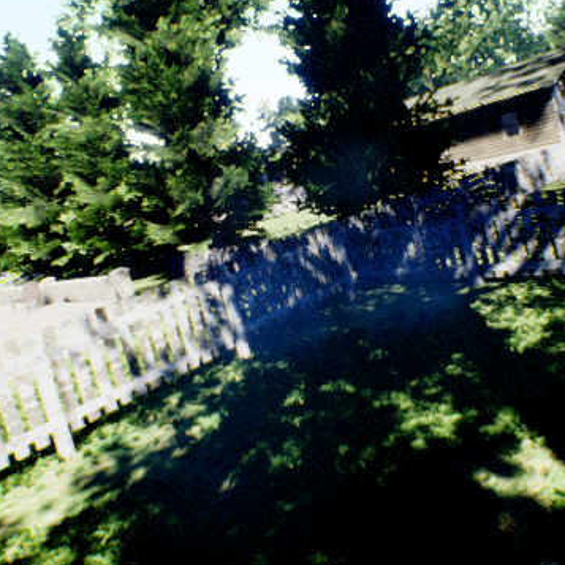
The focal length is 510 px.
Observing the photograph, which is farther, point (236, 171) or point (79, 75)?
point (79, 75)

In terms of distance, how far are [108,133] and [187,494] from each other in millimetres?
19217

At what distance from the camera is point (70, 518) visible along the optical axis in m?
4.60

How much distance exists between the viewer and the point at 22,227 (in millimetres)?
24747

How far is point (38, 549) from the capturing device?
4286 mm

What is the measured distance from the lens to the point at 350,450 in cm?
433

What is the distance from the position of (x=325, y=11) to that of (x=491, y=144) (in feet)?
70.9

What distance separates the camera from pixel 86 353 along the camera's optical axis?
10.9 metres

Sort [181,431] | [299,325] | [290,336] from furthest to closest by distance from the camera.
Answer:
[299,325] → [290,336] → [181,431]

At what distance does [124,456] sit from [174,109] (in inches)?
514

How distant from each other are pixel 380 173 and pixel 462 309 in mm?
6528

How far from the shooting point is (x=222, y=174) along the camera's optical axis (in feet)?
57.9

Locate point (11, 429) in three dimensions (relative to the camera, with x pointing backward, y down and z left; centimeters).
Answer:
(-571, 151, 284)

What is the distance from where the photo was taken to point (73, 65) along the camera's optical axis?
804 inches

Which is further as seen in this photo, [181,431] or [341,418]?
[181,431]

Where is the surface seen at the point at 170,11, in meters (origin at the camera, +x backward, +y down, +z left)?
(-16.26, -9.04, 3.72)

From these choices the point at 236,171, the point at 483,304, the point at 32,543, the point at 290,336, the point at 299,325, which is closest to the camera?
the point at 32,543

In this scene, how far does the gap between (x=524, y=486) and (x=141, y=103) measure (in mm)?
15566

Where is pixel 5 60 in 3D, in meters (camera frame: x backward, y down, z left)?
(-23.12, -10.26, 12.68)

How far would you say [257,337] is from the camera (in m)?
8.66

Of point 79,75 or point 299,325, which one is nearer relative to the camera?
point 299,325

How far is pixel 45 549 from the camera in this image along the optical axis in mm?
4281

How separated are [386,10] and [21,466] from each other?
1165 centimetres
